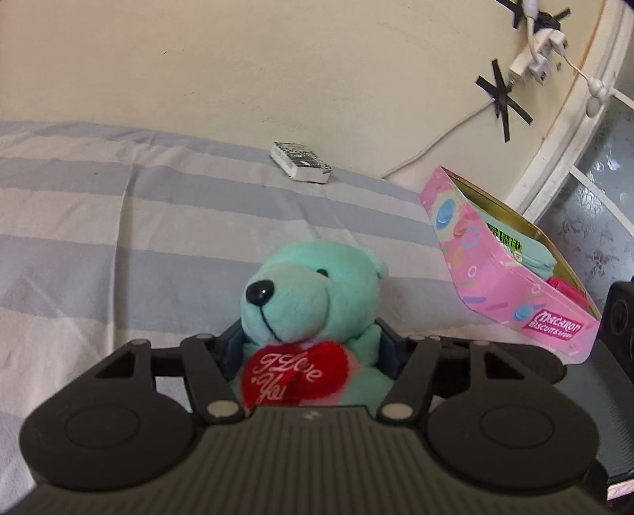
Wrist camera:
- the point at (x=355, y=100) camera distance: 378 millimeters
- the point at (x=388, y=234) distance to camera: 318 millimeters
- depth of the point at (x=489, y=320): 265 millimeters
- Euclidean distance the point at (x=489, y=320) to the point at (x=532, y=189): 542 millimeters
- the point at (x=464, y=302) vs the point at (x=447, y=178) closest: the point at (x=464, y=302)
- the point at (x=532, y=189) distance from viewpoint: 579 millimeters
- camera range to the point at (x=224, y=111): 339 millimeters
